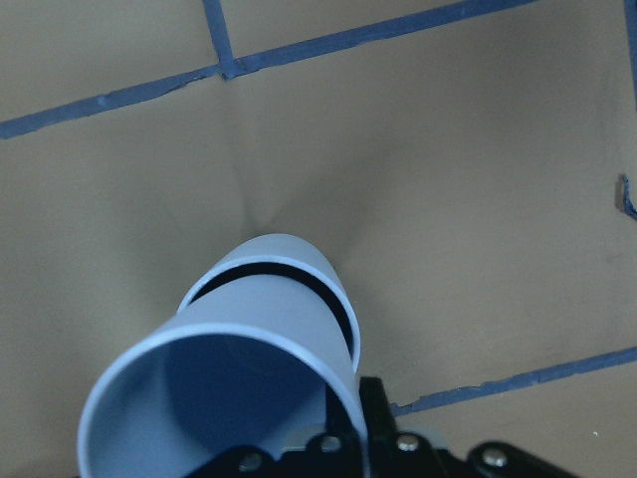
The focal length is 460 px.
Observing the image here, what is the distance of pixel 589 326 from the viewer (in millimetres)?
299

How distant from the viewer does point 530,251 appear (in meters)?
0.291

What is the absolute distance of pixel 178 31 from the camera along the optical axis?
0.268 m

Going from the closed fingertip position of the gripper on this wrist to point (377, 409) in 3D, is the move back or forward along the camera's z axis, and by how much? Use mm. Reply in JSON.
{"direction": "back", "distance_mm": 27}

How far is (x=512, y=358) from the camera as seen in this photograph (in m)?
0.302

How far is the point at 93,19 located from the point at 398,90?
0.603 ft

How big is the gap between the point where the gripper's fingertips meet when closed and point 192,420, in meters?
0.068

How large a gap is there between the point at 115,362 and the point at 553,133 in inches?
10.49

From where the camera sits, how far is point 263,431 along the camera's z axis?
19.3 centimetres

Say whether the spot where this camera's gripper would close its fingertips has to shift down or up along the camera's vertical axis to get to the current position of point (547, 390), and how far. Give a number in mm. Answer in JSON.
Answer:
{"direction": "down", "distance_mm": 43}

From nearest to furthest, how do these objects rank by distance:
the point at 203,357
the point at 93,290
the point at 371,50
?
the point at 203,357, the point at 371,50, the point at 93,290

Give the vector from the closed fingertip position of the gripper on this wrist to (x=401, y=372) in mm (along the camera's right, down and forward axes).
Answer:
(40, 30, 144)

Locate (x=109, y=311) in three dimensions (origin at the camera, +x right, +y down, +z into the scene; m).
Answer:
(-0.138, 0.049, 0.296)

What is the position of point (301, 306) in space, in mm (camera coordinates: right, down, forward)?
(-9, 26, 168)

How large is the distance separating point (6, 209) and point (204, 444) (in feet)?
0.687

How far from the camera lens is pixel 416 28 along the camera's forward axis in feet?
0.883

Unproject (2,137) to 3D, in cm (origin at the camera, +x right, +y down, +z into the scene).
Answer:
(-19.6, -5.9, 27.8)

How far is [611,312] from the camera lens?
29.7 centimetres

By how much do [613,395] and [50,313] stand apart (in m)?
0.376

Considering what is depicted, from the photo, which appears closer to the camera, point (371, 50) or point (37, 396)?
point (371, 50)

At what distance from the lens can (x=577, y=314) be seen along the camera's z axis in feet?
0.976

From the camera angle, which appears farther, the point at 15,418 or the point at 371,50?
the point at 15,418

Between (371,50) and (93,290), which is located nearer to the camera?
(371,50)

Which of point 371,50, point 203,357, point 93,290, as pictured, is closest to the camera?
point 203,357

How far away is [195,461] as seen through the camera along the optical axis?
17.0 cm

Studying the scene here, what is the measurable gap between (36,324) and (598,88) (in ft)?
1.251

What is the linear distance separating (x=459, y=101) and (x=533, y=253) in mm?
107
